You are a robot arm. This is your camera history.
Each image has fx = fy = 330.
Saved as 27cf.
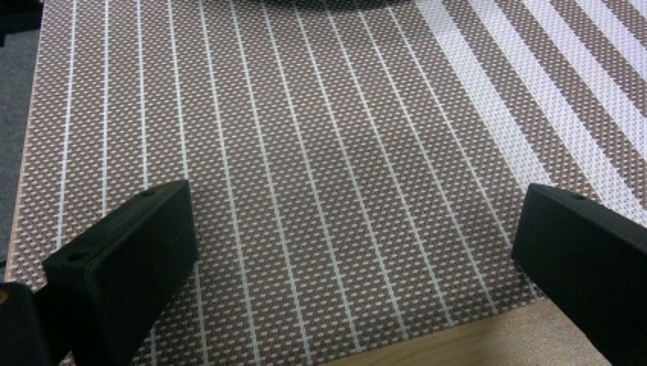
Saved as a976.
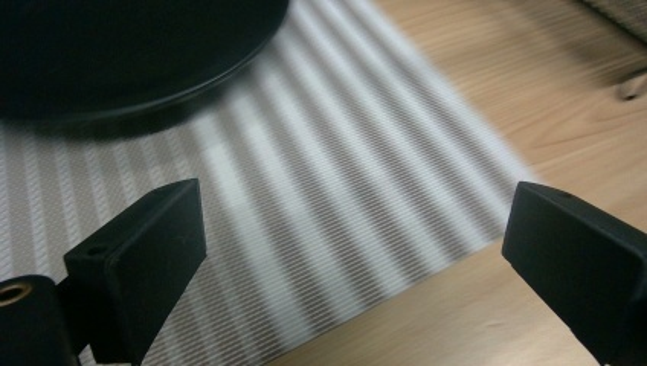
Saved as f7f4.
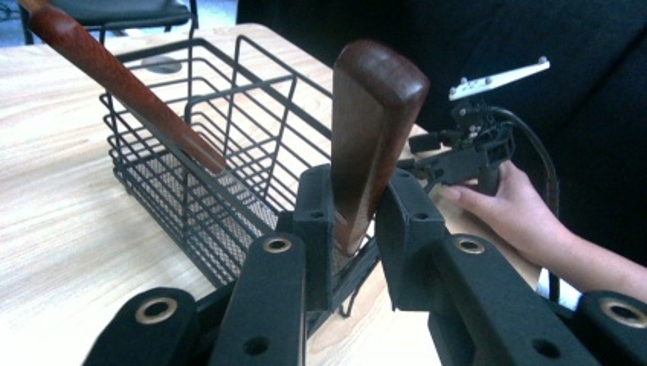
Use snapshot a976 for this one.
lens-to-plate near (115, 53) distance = 19.5cm
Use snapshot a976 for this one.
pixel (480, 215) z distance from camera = 16.1cm
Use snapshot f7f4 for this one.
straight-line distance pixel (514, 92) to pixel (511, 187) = 83.1cm
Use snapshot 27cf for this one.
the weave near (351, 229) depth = 9.9cm
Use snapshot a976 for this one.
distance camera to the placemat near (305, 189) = 16.2cm
